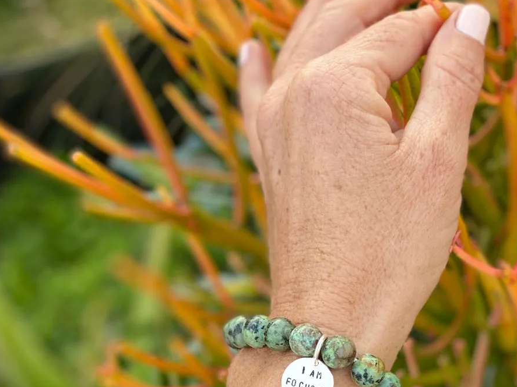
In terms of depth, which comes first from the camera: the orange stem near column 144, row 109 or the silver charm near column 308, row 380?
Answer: the silver charm
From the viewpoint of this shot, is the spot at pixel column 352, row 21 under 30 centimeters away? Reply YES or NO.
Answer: NO
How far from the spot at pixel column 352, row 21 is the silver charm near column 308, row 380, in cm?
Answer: 16.1 centimeters
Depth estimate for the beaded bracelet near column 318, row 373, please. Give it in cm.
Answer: 38.2 centimeters
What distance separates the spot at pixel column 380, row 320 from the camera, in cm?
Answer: 40.0 centimeters
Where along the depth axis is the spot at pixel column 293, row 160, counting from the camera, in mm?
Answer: 416 millimeters
